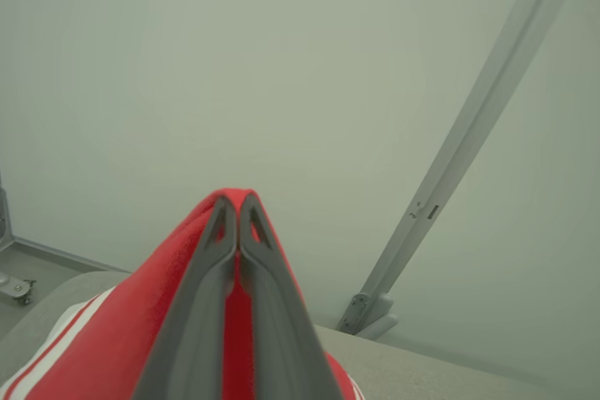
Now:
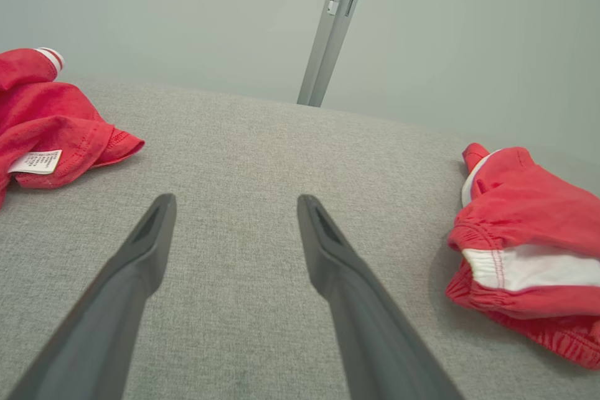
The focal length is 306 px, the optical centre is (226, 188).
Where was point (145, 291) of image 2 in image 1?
moved
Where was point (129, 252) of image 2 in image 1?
moved
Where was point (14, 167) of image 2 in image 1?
out of view
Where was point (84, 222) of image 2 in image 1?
out of view
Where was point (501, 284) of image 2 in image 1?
out of view
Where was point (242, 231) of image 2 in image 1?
out of view
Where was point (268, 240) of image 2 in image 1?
out of view
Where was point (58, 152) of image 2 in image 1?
out of view
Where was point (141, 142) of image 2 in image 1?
out of view
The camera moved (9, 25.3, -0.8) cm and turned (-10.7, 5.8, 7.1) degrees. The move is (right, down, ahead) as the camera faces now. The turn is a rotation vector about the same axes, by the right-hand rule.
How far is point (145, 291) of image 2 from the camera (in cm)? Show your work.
Match in image 1: it moved, so can't triangulate
Estimated depth ~ 8.2 cm
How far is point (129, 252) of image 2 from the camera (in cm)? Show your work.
Match in image 1: it moved, so can't triangulate
Estimated depth ~ 8.3 cm
